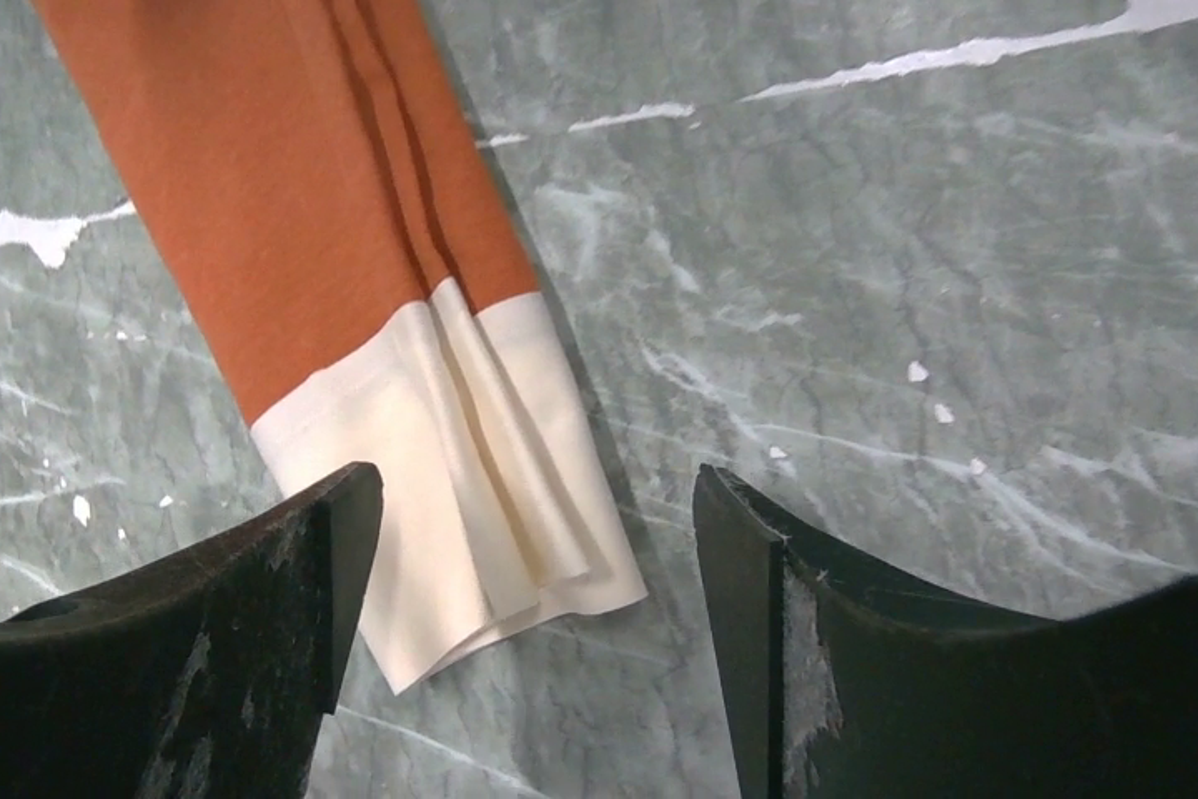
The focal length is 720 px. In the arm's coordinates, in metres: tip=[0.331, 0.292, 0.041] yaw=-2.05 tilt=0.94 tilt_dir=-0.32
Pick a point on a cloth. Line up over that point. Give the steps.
Cloth: at (273, 104)
Where the gripper would land: (550, 482)
Error right in the picture ~ -0.073 m
Error up in the picture ~ 0.094 m
Picture right, in the arm's axes = (cos(yaw), sin(yaw)) = (cos(-2.05), sin(-2.05)) = (-0.461, -0.887)
Picture up, in the arm's axes = (-sin(yaw), cos(yaw)) = (0.887, -0.461)
Move = error right * picture right + error up * picture up = -0.073 * (-0.461, -0.887) + 0.094 * (0.887, -0.461) = (0.117, 0.021) m
Target = tip + move = (0.331, 0.292) + (0.117, 0.021) = (0.448, 0.313) m
Distance to move = sqrt(0.117**2 + 0.021**2) = 0.119 m
Lined up before the move (within 0.02 m)? 0.119 >= 0.02, so no
